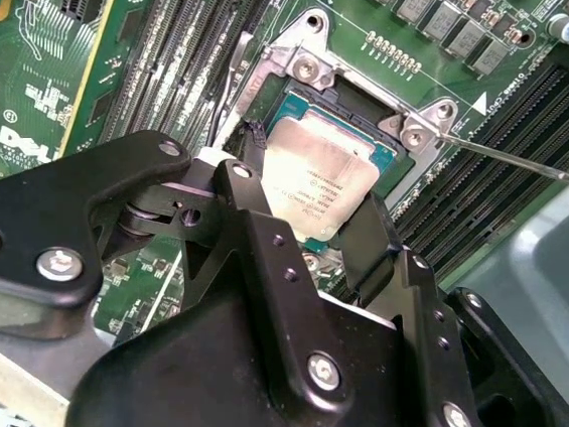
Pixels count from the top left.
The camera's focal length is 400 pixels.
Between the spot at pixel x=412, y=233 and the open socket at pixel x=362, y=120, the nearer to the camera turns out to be the open socket at pixel x=362, y=120.
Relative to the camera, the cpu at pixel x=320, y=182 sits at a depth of 15.2 cm.
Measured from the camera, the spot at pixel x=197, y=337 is 6.6 cm away.
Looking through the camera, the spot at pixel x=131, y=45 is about 12.8 cm away.
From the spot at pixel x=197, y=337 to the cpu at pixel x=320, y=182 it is 9.5 cm.
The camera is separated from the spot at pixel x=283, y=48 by 13.4 cm.
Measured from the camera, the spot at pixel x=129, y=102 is 14.3 cm away.
